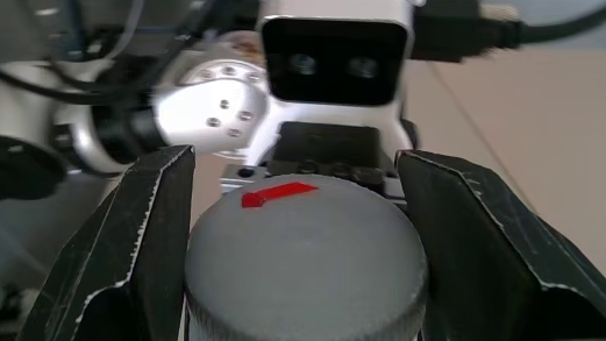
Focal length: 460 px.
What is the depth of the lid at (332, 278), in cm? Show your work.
Physical size: about 4.3 cm
Edge pixels: (185, 278), (427, 278)
Size in the image = 427 - 185 = 242 px
Depth = focal length * physical size / size in the image = 460 * 4.3 / 242 = 8.2 cm
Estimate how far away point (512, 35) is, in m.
0.143
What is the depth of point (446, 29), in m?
0.143
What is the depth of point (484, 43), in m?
0.145
